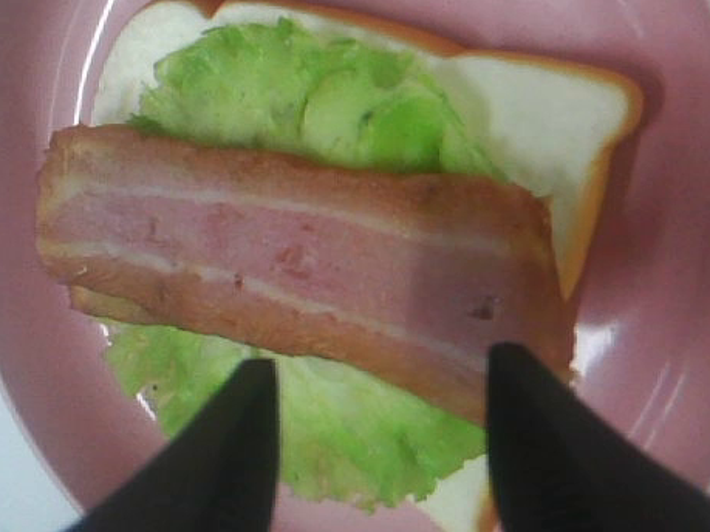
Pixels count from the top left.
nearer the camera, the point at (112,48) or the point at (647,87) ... The point at (647,87)
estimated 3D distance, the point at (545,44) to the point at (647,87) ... 24 mm
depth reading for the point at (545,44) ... 163 mm
